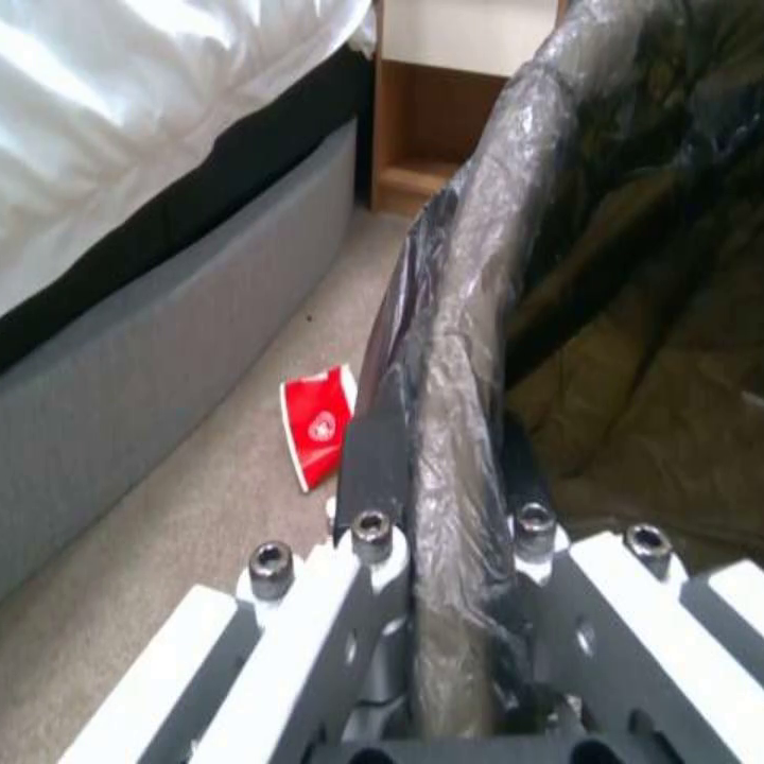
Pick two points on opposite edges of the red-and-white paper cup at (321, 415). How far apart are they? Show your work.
Physical span ~ 13.3 cm
Opposite edges: (314, 374), (332, 471)
Span in the image = sqrt((332 - 314)**2 + (471 - 374)**2) = 99 px
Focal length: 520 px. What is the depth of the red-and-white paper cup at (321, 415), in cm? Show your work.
Depth = focal length * physical span / span in the image = 520 * 13.3 / 99 = 69.9 cm
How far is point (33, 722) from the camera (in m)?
0.430
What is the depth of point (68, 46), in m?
0.375
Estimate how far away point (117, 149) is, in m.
0.437
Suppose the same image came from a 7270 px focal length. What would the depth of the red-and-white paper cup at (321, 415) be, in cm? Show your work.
Depth = focal length * physical span / span in the image = 7270 * 13.3 / 99 = 976.7 cm
